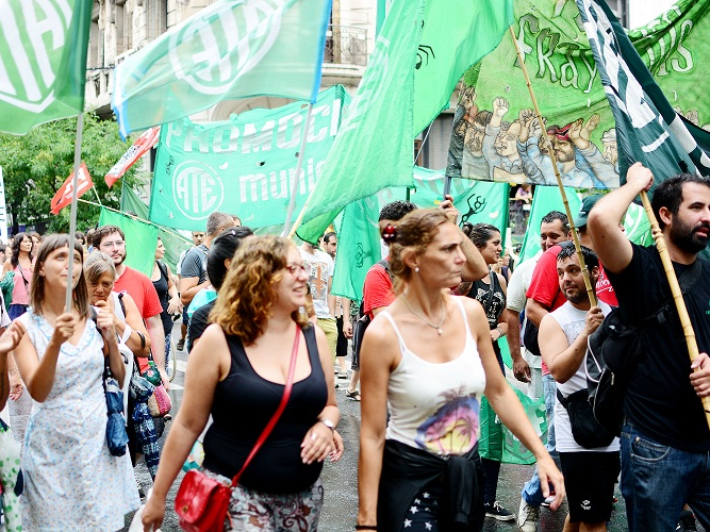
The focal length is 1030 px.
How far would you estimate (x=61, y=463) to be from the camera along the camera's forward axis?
4.74 m

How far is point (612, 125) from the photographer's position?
6.00 m

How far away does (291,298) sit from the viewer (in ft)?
12.6

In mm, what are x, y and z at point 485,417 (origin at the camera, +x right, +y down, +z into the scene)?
(828, 960, 6502)

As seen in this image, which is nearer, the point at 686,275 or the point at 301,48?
the point at 686,275

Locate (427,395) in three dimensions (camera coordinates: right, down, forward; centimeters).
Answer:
(26, 47, 370)

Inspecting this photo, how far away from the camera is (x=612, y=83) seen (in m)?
4.76

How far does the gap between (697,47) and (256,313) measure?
377 cm

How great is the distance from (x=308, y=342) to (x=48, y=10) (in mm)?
1755

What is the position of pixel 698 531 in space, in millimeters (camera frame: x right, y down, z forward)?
(2112, 1632, 6318)

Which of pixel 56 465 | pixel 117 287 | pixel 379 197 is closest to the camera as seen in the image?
pixel 56 465

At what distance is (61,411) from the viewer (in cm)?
474

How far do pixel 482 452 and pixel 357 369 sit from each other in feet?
14.9

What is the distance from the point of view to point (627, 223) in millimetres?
9874

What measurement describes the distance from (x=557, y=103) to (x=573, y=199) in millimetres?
4519

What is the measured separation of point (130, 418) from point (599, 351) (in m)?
2.52

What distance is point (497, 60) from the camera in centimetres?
601

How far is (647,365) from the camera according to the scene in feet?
13.3

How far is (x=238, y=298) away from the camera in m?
3.77

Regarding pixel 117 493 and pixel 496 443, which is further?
pixel 496 443

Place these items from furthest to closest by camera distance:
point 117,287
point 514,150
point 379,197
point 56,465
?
point 379,197 > point 117,287 > point 514,150 > point 56,465

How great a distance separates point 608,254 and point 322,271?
22.9 ft

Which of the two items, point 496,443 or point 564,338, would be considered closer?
point 564,338
